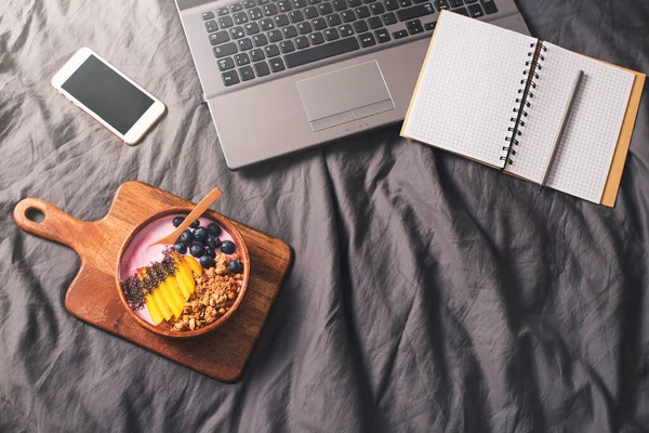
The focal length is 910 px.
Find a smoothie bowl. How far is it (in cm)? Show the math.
Location: (183, 274)
Opposite edges: (120, 298), (247, 249)
Apparent size = sqrt((247 - 120)**2 + (298 - 249)**2) = 136 px
Real size ~ 15.0 cm
Distance = focal length * real size / apparent size = 910 * 15.0 / 136 = 100.4 cm
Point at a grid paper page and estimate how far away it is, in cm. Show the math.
Location: (588, 123)
Opposite edges: (582, 197), (594, 60)
Apparent size = sqrt((594 - 582)**2 + (197 - 60)**2) = 138 px
Real size ~ 16.8 cm
Distance = focal length * real size / apparent size = 910 * 16.8 / 138 = 110.8 cm
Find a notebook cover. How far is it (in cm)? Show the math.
Location: (623, 140)
Opposite edges: (609, 207), (637, 73)
Apparent size = sqrt((637 - 609)**2 + (207 - 73)**2) = 137 px
Real size ~ 16.7 cm
Distance = focal length * real size / apparent size = 910 * 16.7 / 137 = 110.9 cm
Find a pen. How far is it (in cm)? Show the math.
Location: (561, 128)
Opposite edges: (540, 192), (581, 70)
Apparent size = sqrt((581 - 540)**2 + (192 - 70)**2) = 129 px
Real size ~ 15.8 cm
Distance = focal length * real size / apparent size = 910 * 15.8 / 129 = 111.5 cm
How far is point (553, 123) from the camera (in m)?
1.110
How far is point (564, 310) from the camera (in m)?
1.059
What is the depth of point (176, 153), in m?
1.096
